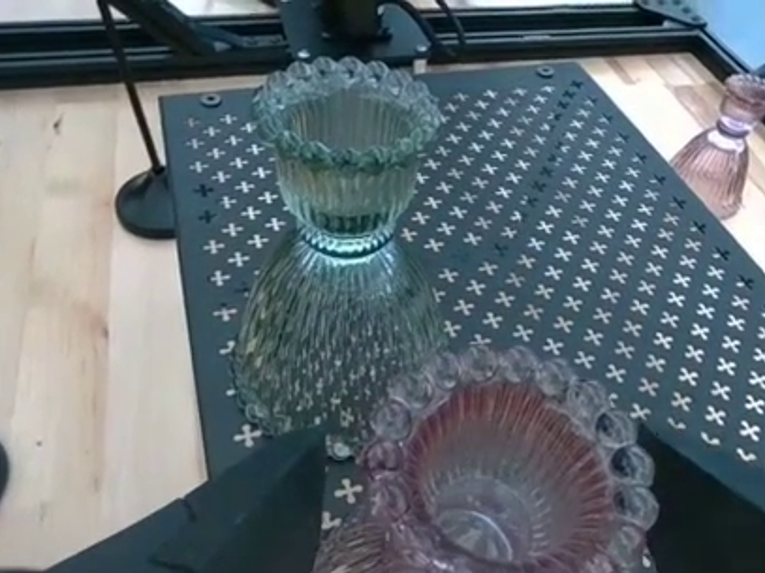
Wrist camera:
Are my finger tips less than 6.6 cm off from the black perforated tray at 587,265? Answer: no
